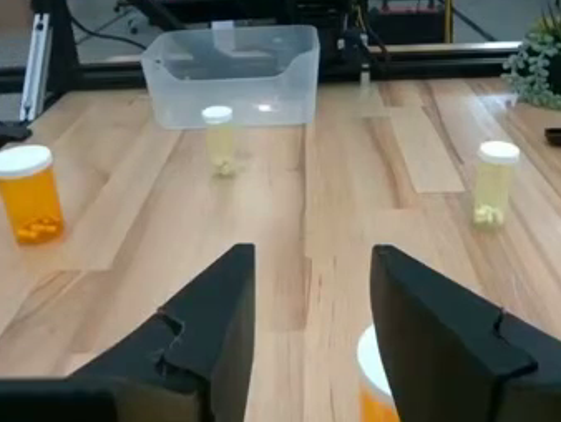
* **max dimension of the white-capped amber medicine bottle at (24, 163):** 74 mm
